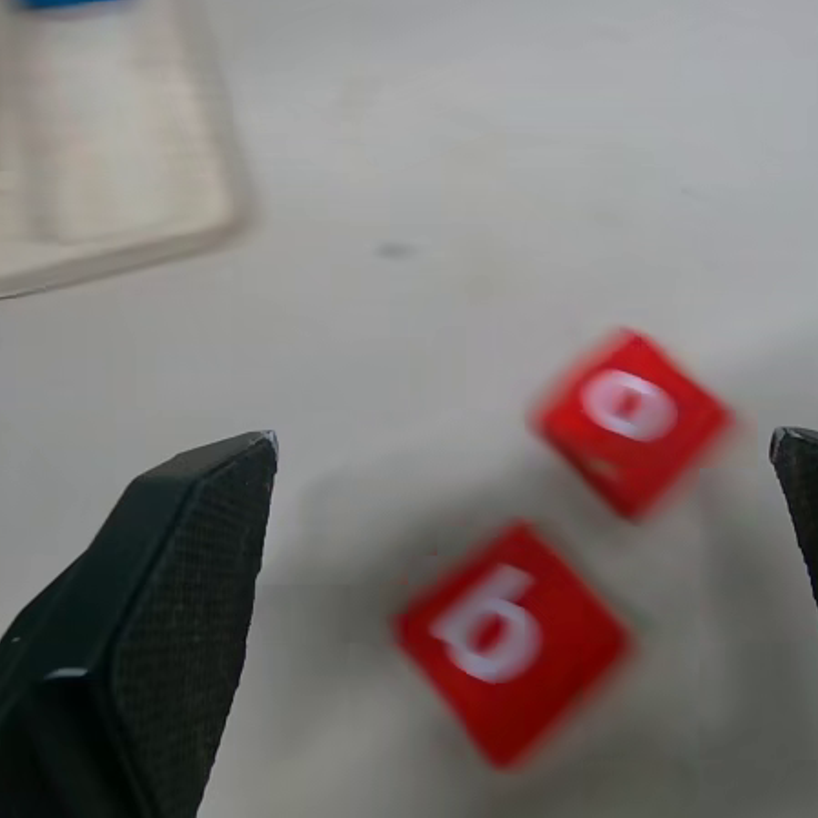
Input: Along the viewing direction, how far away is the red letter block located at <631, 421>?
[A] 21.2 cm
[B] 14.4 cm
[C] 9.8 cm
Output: [B]
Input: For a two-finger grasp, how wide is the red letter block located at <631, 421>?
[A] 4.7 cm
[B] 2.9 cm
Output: [B]
